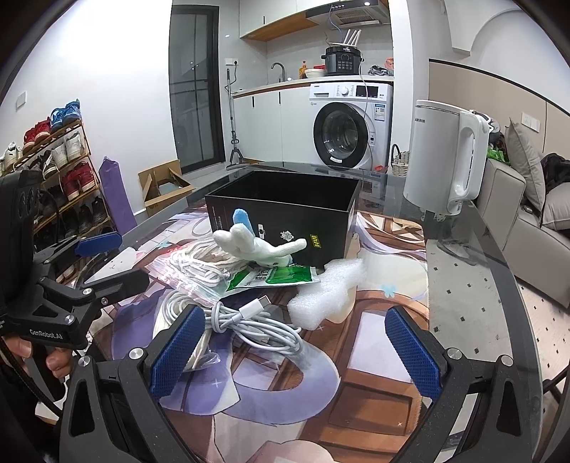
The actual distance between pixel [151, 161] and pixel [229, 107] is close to 131.0 centimetres.
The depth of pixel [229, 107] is 204.7 centimetres.
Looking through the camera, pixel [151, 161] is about 122.8 centimetres away.
